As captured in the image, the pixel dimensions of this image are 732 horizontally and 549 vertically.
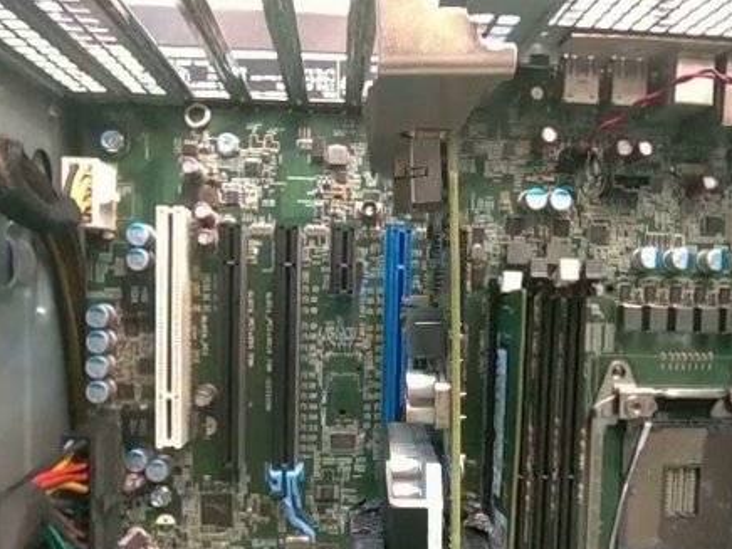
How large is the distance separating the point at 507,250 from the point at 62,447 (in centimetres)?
17.2

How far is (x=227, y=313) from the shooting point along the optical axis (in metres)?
0.246

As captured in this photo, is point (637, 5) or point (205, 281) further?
point (205, 281)

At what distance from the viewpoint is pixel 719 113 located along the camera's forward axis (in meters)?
0.230

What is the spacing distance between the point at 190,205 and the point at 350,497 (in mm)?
126

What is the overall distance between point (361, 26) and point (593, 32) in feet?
0.297

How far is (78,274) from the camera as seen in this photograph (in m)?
0.241

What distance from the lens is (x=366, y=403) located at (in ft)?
0.820

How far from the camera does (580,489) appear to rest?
251 millimetres

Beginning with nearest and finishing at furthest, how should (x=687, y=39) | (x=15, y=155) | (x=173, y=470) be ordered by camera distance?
(x=15, y=155) < (x=687, y=39) < (x=173, y=470)

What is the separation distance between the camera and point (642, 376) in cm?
25.4

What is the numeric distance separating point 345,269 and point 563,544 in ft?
0.449

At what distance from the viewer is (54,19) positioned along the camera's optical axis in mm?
171

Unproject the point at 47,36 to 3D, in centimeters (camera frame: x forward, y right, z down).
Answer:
(18.2, -8.4, -6.3)

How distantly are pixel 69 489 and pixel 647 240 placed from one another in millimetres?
228

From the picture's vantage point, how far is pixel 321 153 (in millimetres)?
250

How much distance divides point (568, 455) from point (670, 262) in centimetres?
8.4

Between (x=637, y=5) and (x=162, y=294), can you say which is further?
(x=162, y=294)

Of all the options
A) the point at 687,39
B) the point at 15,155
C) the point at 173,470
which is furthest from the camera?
the point at 173,470

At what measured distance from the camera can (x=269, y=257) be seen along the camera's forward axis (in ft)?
0.818

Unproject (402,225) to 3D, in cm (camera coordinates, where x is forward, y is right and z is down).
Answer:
(25.0, 1.4, -1.8)

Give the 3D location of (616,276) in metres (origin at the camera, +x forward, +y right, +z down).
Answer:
(0.255, 0.098, 0.001)
